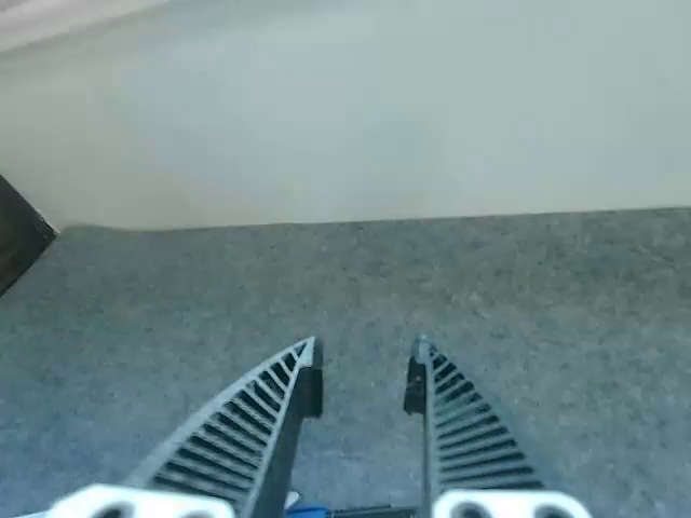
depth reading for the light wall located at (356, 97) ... 40.6cm
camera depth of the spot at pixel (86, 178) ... 58.7cm
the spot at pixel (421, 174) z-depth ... 44.7cm
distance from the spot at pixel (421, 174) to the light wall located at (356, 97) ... 9.2cm
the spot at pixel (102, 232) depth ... 67.8cm
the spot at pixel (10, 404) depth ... 47.4cm
